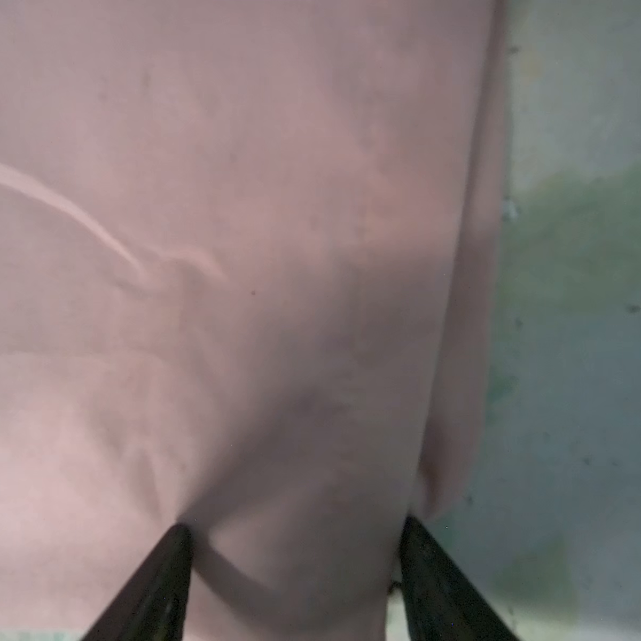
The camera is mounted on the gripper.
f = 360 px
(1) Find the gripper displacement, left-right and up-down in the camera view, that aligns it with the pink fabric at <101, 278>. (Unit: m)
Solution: 0.042 meters left; 0.060 meters up.
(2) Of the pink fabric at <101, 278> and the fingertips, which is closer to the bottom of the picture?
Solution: The fingertips.
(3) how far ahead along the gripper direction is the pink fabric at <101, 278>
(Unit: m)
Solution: About 0.018 meters.
